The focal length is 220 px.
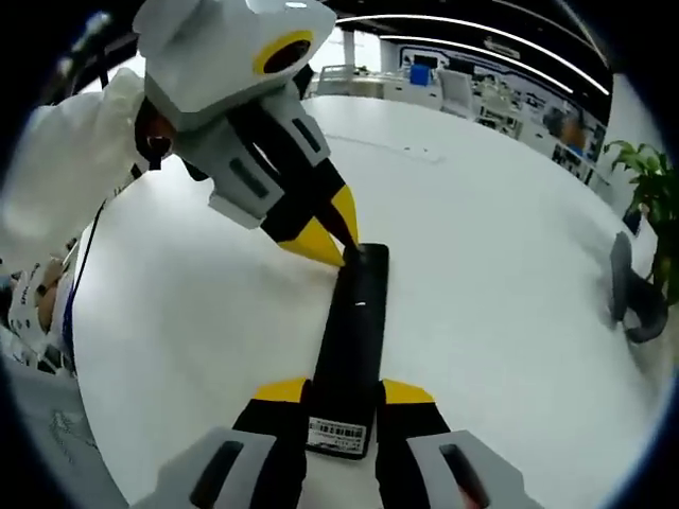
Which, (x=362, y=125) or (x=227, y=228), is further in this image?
(x=362, y=125)

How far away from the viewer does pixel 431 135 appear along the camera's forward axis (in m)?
0.41

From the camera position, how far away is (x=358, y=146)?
0.35 meters

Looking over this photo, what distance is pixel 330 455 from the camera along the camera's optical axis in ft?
0.31

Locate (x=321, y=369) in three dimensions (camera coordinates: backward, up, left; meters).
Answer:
(-0.118, -0.054, 0.011)

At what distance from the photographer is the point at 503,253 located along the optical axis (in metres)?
0.19

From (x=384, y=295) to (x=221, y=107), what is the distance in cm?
14.9

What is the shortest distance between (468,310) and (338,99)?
100.8 cm

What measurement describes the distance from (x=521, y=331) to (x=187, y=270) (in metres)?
0.32

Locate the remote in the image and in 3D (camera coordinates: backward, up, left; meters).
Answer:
(355, 329), at (-0.132, -0.034, -0.009)

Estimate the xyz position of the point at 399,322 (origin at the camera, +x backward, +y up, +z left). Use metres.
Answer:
(-0.152, -0.035, -0.041)

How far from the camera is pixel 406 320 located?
0.502ft

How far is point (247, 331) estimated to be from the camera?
0.15m

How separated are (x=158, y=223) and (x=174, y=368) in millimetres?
245

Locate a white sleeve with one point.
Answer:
[52, 212]

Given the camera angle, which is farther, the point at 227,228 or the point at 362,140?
the point at 362,140

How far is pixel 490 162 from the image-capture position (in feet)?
1.11

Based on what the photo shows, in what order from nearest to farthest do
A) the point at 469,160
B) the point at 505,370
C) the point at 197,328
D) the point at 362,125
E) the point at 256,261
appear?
the point at 505,370
the point at 197,328
the point at 256,261
the point at 469,160
the point at 362,125

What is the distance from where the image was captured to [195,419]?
0.11 meters
